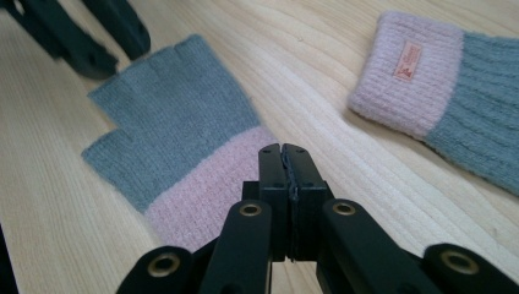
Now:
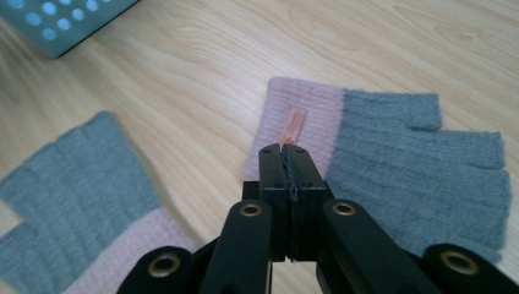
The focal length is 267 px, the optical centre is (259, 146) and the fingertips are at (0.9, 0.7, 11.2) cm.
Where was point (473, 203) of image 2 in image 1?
out of view
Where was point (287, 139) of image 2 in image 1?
[404, 69]
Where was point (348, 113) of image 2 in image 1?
[467, 54]
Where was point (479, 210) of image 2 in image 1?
out of view
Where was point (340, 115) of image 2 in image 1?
[460, 54]
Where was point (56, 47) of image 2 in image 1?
out of view
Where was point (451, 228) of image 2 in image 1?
out of view
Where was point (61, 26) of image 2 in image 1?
out of view
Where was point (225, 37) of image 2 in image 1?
out of view
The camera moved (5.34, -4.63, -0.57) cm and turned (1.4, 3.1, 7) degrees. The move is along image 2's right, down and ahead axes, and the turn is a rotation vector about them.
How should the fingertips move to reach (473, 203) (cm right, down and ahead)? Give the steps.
Same point in image 1: out of view, so can't triangulate
Depth ≈ 15.3 cm
Right of the camera = (x − centre x) × depth / focal length = (473 − 259) × 15.3 / 267 = 12.3 cm
Down from the camera = (y − centre y) × depth / focal length = (203 − 146) × 15.3 / 267 = 3.3 cm
Offset = (right, down, depth) − fingertips = (12.3, 3.3, 15.3) − (0.9, 0.7, 11.2) = (11.4, 2.6, 4.1) cm
Would the fingertips close on that exact spot? no
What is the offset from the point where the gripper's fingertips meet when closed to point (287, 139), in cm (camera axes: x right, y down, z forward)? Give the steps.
Same point in image 1: (404, 69)
Lens distortion: small
Corrected for the turn = (404, 69) rotated by (-1.4, -3.1, -7) degrees = (375, 62)
Parallax in x = 375 − 287 = 88 px
Pixels from centre = 375 − 259 = 116 px
Depth = (focal length × move right − pixels from centre × move ahead) / parallax = (267 × 5.34 − 116 × (-0.57)) / 88 = (1425.78 − (-66.12)) / 88 = 1491.9 / 88 = 17.0 cm
Right of the camera = (x − centre x) × depth / focal length = (287 − 259) × 17.0 / 267 = 1.8 cm
Down from the camera = (y − centre y) × depth / focal length = (139 − 146) × 17.0 / 267 = -0.4 cm
Offset = (right, down, depth) − fingertips = (1.8, -0.4, 17.0) − (0.9, 0.7, 11.2) = (0.9, -1.1, 5.8) cm
Would the fingertips close on that exact spot? no
